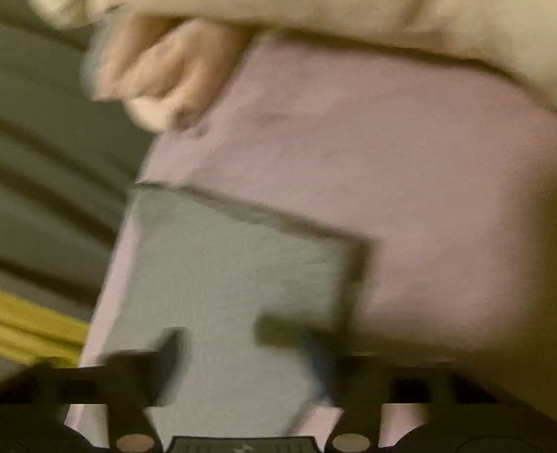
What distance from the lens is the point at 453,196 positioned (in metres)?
0.13

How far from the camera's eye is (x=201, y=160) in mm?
318

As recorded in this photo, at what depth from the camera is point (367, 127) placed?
179 mm

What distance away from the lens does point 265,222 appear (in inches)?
8.49

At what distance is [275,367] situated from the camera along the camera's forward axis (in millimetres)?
168

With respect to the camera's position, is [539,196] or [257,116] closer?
[539,196]

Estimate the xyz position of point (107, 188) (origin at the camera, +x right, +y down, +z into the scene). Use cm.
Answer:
(-52.9, -12.4, 104.9)

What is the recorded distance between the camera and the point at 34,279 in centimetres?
96.8

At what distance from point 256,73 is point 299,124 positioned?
0.10 metres

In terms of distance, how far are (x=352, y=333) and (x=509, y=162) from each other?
0.309ft

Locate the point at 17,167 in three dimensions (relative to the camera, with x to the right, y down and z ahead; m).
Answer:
(-0.763, -0.187, 0.871)

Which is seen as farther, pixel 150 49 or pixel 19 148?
pixel 19 148

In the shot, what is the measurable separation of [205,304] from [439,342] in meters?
0.15

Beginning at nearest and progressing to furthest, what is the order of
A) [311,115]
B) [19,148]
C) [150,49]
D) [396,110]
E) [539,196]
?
[539,196] < [396,110] < [311,115] < [150,49] < [19,148]

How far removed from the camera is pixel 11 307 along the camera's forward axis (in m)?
0.93

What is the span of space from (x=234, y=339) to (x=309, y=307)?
0.180 feet

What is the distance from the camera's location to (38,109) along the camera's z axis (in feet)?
2.86

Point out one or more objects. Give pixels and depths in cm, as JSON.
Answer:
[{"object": "pants", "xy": [239, 270], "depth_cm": 21.4}, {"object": "pink plush", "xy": [166, 64], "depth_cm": 28.7}]
